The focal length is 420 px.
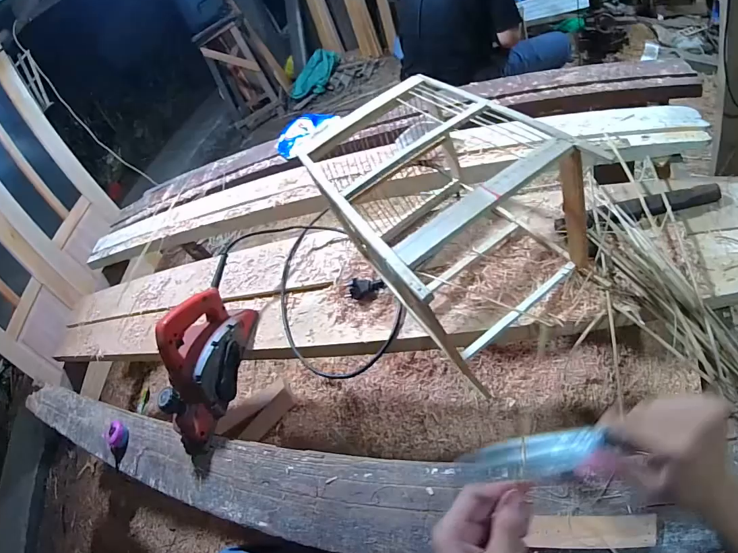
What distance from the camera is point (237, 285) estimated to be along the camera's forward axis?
2.700 ft

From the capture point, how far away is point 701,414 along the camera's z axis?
8.41 inches

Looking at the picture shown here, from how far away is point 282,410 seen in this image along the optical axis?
1056 millimetres

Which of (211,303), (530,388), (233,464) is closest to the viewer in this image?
(233,464)

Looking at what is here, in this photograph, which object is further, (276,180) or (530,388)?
(276,180)

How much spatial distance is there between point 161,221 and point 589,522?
1.315 meters

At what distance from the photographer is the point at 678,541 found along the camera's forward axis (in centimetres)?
26.2

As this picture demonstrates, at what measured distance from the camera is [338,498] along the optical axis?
464 millimetres

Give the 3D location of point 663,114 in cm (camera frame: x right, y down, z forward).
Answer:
(56.4, -33.0, 61.8)

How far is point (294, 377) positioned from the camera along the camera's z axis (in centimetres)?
111.4

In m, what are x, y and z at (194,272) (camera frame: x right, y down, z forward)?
(-0.424, -0.008, 0.933)

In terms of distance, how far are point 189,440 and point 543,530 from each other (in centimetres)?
54.3

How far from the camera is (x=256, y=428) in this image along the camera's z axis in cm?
106.3

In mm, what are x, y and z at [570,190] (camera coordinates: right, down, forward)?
(217, -96, 408)

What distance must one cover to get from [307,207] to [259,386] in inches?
21.51

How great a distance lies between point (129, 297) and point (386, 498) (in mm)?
956

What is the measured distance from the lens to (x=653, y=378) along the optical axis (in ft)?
2.554

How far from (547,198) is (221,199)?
0.844 meters

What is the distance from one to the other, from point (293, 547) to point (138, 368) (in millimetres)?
1529

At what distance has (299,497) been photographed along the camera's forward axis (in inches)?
19.08

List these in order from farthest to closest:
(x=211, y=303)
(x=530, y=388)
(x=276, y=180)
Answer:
1. (x=276, y=180)
2. (x=530, y=388)
3. (x=211, y=303)

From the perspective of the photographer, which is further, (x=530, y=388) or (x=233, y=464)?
(x=530, y=388)
